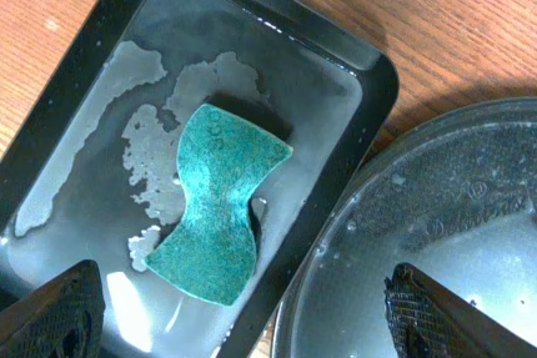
Q: How far should the end effector advance along its axis to be level with the green sponge?
A. 241 mm B. 143 mm
A: B
Q: Is my end effector aligned on the smaller rectangular black tray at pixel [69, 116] inside 50 mm?
A. Yes B. No
A: B
Q: What's the approach-axis offset to the smaller rectangular black tray from the fingertips?
A. 184 mm B. 115 mm
A: A
Q: Could you tell me how far to the left or right the green sponge is from the fingers? No need to be exact.
A: Left: 16 mm
